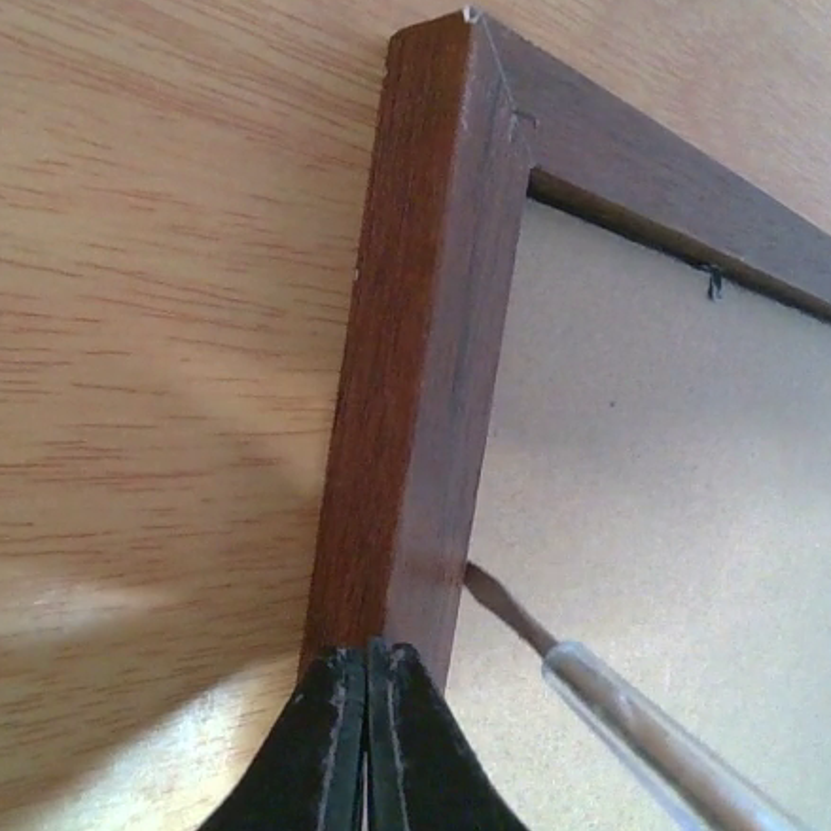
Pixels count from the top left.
Does the backing board near (708, 506) sit on the left-hand side of the gripper in this picture? (yes/no)

no

Would the backing board near (708, 506) remain out ahead of the end effector after it moves 0.1 meters forward? (yes/no)

no

